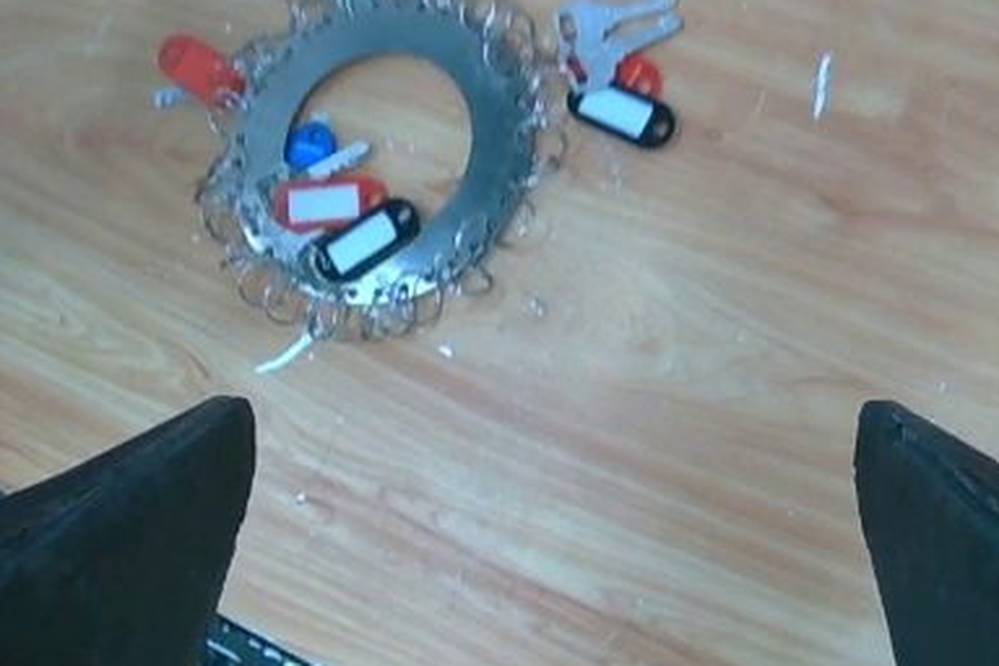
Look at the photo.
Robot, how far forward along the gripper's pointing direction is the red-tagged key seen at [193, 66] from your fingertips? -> Roughly 30.3 cm
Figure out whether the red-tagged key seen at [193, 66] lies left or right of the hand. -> Left
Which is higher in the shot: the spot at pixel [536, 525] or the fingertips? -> The fingertips
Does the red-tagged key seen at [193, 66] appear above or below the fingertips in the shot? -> Above
